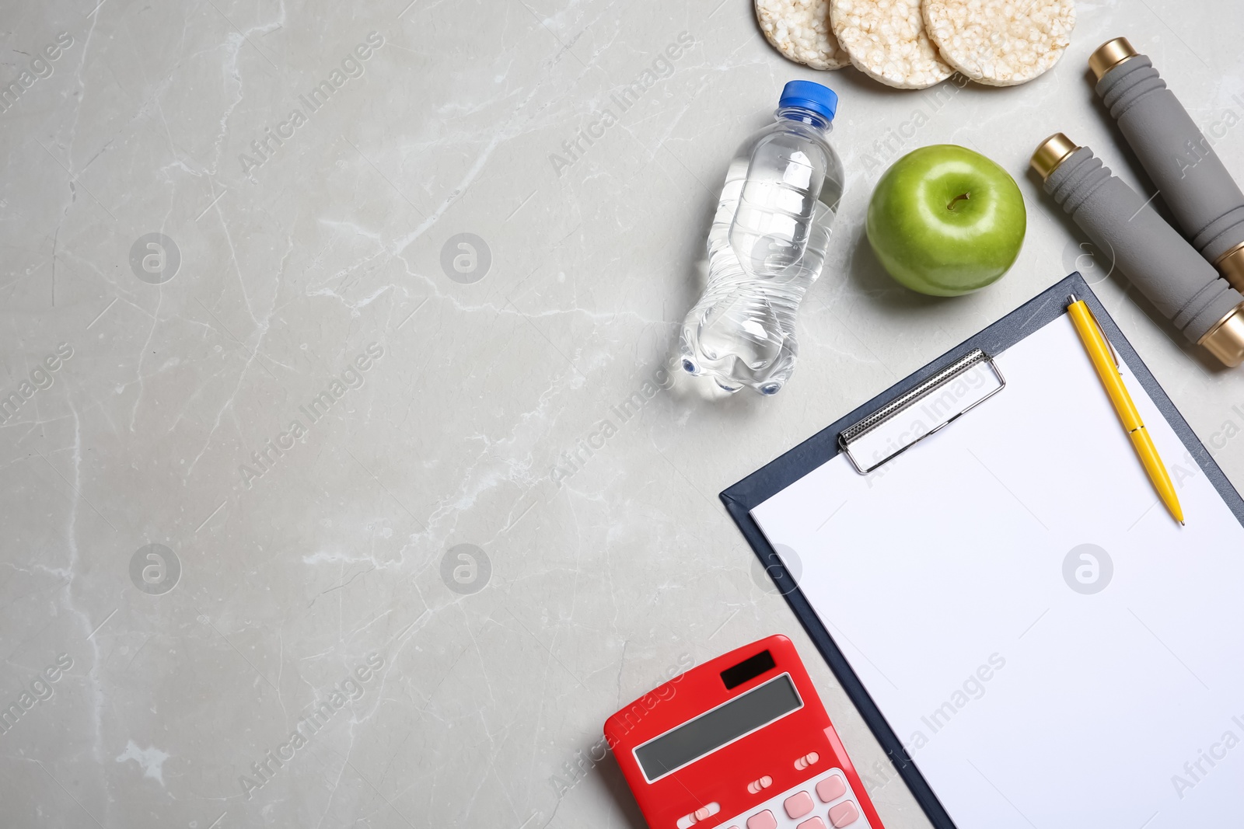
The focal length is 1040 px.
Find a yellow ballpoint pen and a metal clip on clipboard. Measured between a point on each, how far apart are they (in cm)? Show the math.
Yellow ballpoint pen: at (1123, 402), depth ≈ 56.8 cm
Metal clip on clipboard: at (922, 410), depth ≈ 57.2 cm
Gap across the image ≈ 10.8 cm
Depth gap = 57.2 − 56.8 = 0.4 cm
Straight-line distance = √(gap across the image² + depth gap²) = √(10.8² + 0.4²) = 10.8 cm
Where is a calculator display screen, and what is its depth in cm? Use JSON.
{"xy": [718, 727], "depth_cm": 53.9}
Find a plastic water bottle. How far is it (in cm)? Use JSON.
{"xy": [767, 245], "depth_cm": 57.6}
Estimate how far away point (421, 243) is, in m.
0.596
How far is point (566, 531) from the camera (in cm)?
58.1
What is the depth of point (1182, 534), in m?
0.571
